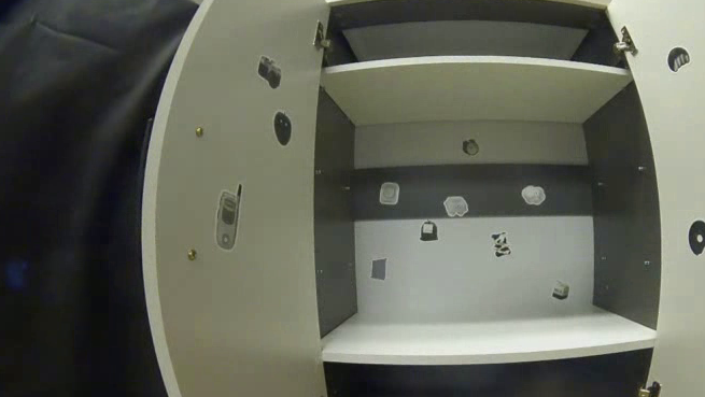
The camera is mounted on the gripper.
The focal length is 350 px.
1. I'd like the distance from the camera to pixel (676, 211). Give it in cm.
27.8 cm
2. Camera distance of pixel (227, 309)? Give it in cm.
24.8 cm
3. Tell me the distance between pixel (676, 211) and pixel (368, 259). Give it in cm.
55.4 cm
